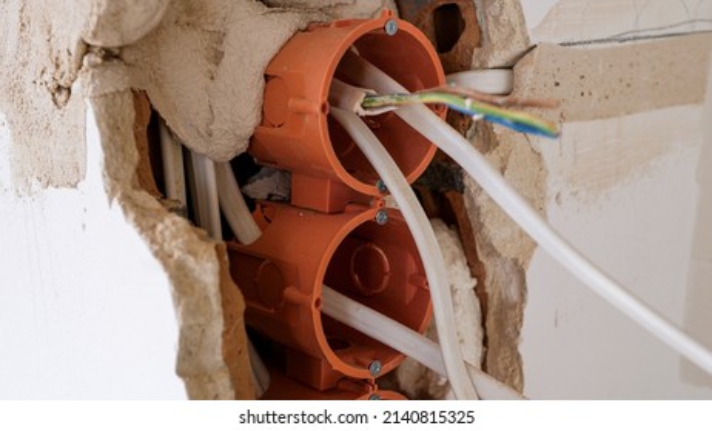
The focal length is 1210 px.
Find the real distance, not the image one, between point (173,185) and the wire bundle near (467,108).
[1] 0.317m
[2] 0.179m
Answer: [2]
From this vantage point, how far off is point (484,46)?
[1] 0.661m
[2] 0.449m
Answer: [1]
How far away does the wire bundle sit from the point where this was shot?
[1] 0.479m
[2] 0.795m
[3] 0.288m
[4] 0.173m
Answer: [1]
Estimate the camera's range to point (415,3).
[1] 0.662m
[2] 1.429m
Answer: [1]
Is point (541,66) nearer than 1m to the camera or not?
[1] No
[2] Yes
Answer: [2]
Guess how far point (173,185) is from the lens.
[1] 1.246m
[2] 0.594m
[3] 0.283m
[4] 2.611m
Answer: [2]
